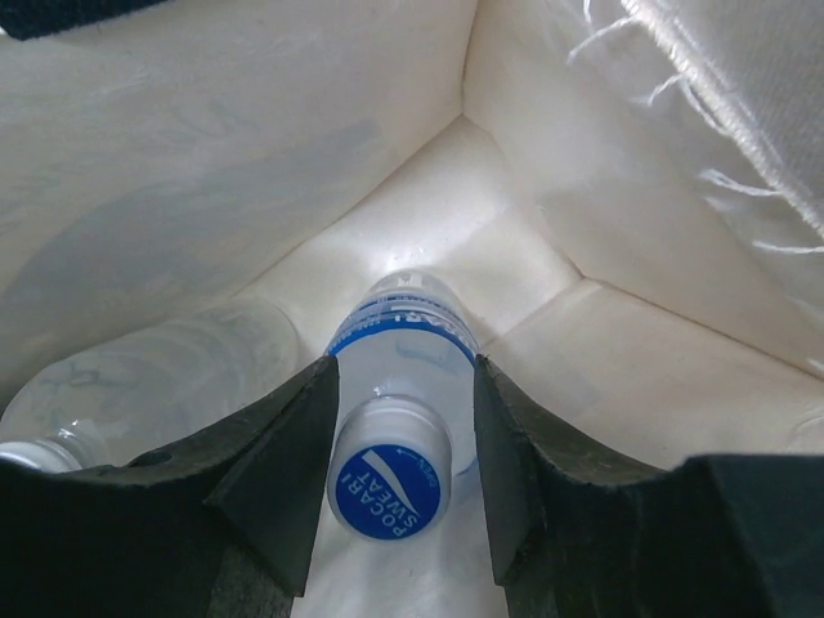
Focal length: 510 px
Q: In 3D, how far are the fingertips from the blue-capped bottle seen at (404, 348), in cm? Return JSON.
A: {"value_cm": 0.9}
